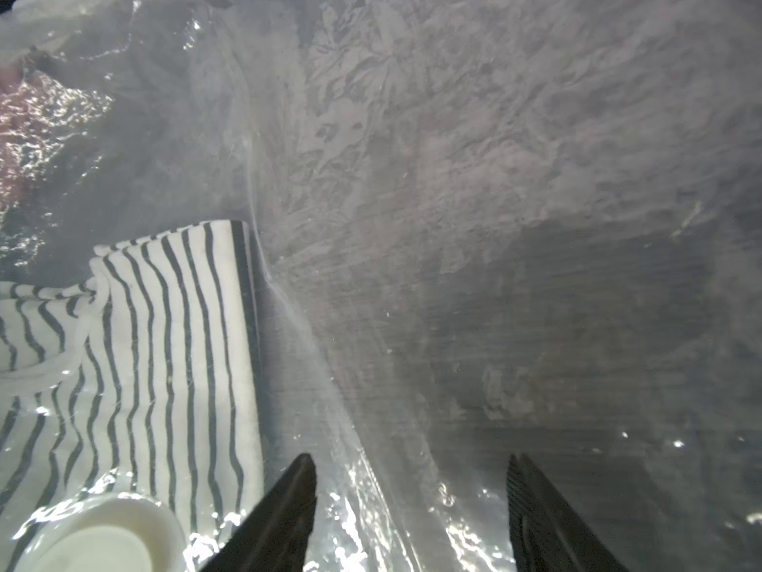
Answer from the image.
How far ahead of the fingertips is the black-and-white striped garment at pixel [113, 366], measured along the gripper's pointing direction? 8.7cm
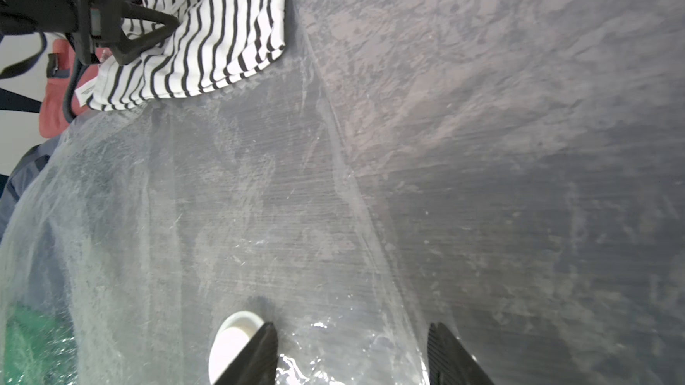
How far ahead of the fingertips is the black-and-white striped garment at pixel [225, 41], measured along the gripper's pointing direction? 21.6cm
